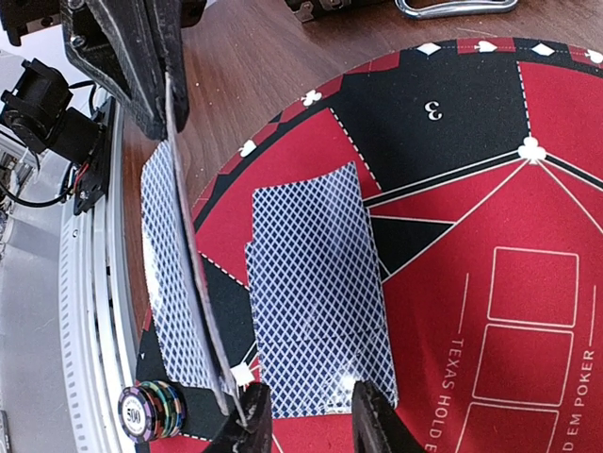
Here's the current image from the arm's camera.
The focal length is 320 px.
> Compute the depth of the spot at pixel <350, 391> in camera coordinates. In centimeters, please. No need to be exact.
12 cm
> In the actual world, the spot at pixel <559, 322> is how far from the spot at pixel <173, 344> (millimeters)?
161 mm
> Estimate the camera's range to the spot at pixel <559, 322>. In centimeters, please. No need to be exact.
11 cm
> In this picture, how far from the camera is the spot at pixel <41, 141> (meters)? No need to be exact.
0.28 m
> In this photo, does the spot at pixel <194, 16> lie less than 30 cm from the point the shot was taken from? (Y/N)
Y
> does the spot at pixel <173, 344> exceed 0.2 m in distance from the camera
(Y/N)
N
